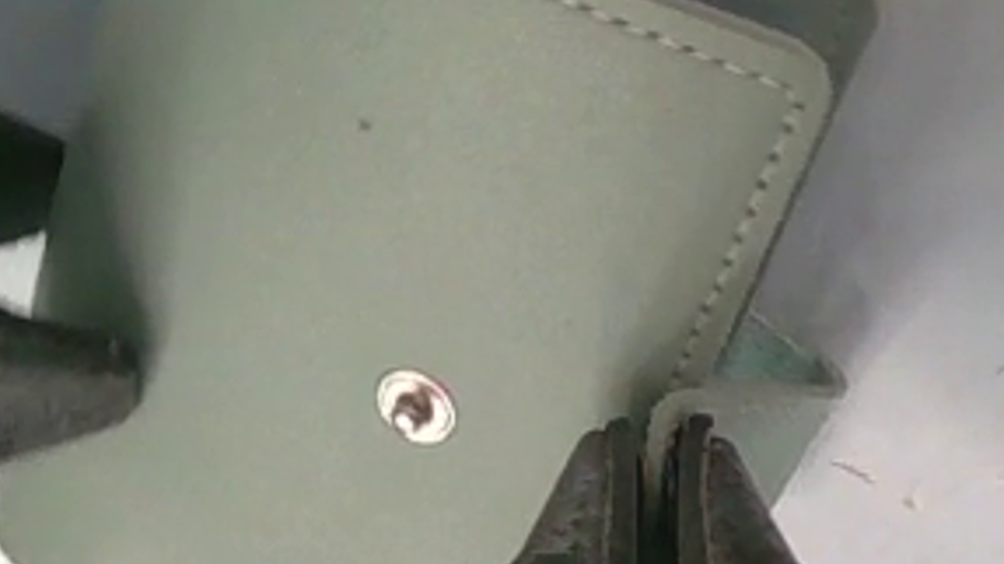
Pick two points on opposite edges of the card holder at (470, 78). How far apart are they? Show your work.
True span ≈ 8.0 cm
Edge pixels: (66, 170), (782, 337)
Span in the image = √((782 - 66)² + (337 - 170)²) = 735 px
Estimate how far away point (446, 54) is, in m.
0.14
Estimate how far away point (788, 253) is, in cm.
16.9
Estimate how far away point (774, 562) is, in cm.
10.6
